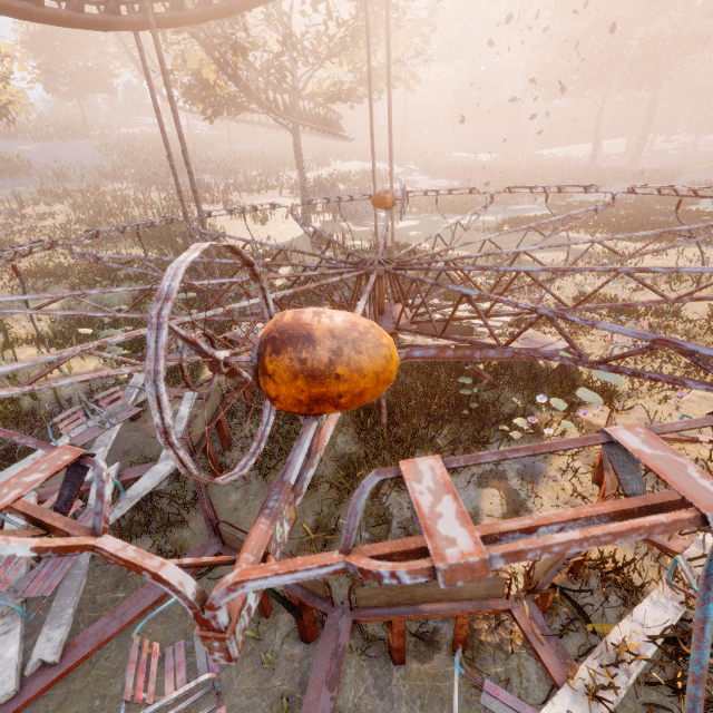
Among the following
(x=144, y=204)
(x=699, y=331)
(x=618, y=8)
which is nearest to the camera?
(x=699, y=331)

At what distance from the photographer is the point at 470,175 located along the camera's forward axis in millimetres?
43250

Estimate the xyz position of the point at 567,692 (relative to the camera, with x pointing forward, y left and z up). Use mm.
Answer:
(2912, -1725, -2744)

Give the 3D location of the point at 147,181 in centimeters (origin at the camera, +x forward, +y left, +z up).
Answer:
(3447, 2020, 1697)

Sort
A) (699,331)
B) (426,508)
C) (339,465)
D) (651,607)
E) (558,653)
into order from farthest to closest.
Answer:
1. (699,331)
2. (339,465)
3. (651,607)
4. (558,653)
5. (426,508)

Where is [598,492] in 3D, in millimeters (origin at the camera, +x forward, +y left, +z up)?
(5488, -3730, -2101)

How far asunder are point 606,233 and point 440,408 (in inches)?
652

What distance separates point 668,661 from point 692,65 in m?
94.9

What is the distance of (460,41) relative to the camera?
1869 inches

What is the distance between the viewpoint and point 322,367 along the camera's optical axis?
130 centimetres

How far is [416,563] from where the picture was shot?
0.61 m

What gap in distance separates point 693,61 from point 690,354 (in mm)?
89657

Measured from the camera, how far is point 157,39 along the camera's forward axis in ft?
31.5

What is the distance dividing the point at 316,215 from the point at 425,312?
2555cm

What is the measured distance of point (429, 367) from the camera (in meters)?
8.52

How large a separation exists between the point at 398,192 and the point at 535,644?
34715 millimetres

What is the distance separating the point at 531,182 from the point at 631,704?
1801 inches

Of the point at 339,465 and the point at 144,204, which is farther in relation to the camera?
the point at 144,204

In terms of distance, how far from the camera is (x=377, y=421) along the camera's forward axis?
23.3 ft

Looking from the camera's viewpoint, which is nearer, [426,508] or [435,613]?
[426,508]

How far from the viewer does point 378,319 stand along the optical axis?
5.23 metres

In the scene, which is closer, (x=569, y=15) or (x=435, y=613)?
(x=435, y=613)

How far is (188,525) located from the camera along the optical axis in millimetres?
6117
